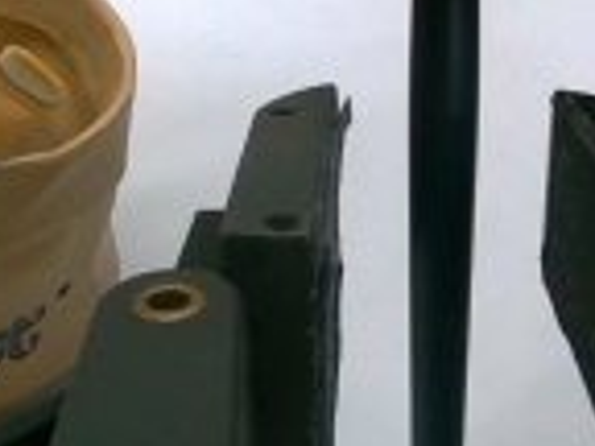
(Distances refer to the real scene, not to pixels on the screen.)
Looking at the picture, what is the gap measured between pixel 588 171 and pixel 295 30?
0.751ft

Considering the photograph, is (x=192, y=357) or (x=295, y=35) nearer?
(x=192, y=357)

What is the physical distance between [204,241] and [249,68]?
0.213 meters

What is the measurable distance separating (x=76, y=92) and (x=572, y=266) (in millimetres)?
117

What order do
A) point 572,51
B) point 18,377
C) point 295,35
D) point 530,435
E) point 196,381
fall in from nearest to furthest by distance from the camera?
point 196,381 < point 18,377 < point 530,435 < point 295,35 < point 572,51

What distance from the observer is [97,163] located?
15.8cm

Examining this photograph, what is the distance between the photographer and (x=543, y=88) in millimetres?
319

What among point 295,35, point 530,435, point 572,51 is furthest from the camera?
point 572,51

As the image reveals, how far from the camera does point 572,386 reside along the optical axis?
0.775ft

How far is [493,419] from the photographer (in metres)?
0.224

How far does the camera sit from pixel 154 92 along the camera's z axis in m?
0.277

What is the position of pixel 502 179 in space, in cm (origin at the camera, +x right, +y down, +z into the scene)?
(6.6, -1.4, 28.3)

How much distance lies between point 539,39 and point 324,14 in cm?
8.6

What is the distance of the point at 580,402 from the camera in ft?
0.763

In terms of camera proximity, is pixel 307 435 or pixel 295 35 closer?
pixel 307 435

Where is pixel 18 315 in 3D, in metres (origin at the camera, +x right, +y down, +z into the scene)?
(-0.051, 0.017, 0.172)

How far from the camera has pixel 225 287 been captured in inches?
2.97

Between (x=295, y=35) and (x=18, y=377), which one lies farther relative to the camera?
(x=295, y=35)

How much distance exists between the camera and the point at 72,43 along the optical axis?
0.184 meters

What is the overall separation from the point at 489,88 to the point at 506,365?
11.6 centimetres

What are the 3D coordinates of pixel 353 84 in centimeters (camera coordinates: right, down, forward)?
(1.9, -4.7, 30.0)

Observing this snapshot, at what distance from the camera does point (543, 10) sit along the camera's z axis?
1.162ft
